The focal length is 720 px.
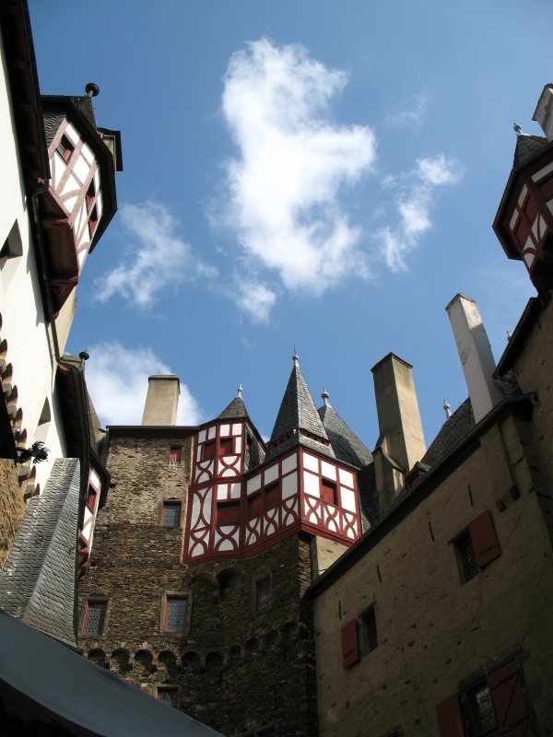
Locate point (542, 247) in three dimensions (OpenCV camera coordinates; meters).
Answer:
(5.16, -2.35, 13.95)

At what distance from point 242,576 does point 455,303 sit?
970 centimetres

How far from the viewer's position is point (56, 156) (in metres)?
13.8

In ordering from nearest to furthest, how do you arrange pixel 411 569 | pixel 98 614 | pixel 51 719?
pixel 51 719 < pixel 411 569 < pixel 98 614

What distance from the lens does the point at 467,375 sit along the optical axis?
1798 centimetres

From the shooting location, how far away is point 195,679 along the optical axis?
1881 centimetres

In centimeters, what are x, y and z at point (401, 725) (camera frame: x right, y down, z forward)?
(222, 635, 1277)

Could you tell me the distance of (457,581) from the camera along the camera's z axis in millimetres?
12797

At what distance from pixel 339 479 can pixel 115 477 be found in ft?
24.2

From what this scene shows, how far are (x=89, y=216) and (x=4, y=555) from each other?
7202mm

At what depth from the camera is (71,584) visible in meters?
13.1

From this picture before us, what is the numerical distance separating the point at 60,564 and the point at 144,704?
8863 mm

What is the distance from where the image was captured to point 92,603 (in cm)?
2006

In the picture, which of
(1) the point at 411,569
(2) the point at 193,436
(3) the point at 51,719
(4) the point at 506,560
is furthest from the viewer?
(2) the point at 193,436

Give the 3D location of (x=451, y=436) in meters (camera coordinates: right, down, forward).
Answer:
(4.83, 1.87, 19.88)

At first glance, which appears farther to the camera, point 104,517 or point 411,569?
point 104,517

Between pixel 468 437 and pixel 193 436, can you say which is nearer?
pixel 468 437

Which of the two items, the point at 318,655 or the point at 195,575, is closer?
the point at 318,655

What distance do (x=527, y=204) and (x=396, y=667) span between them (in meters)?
9.55

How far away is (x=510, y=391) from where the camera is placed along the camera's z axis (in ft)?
54.5

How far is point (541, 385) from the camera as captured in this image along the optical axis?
13.4 metres

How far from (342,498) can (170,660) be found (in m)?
6.77

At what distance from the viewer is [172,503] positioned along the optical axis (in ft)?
76.0
